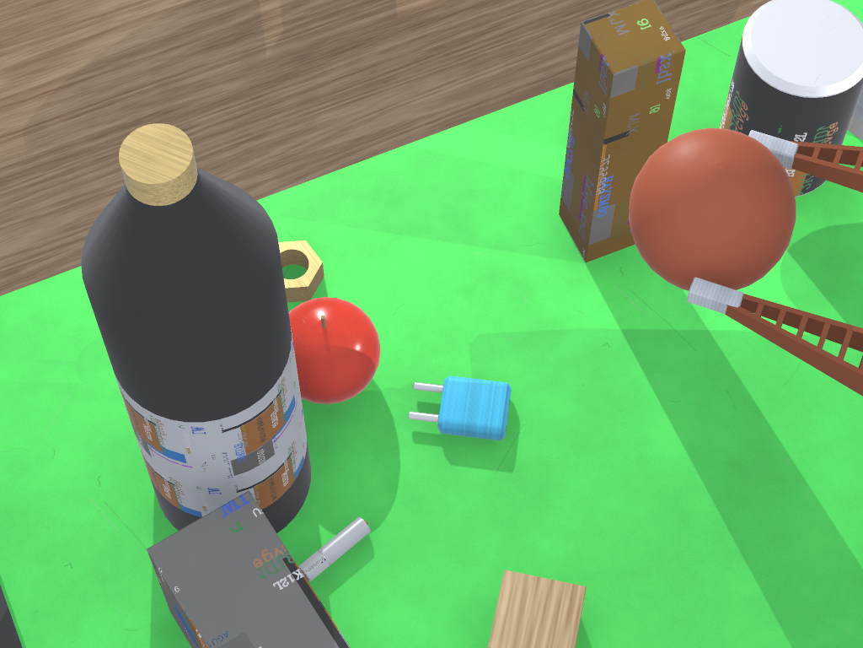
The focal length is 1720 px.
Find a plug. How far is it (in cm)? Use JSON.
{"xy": [469, 407], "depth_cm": 97.4}
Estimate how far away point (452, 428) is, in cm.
97.1
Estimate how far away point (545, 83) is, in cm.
151.7
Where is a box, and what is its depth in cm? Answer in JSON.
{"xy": [616, 121], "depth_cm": 91.7}
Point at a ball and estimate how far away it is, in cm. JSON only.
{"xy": [712, 209], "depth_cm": 66.3}
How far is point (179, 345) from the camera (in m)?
0.748
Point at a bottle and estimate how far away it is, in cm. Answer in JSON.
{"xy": [199, 333], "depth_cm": 74.4}
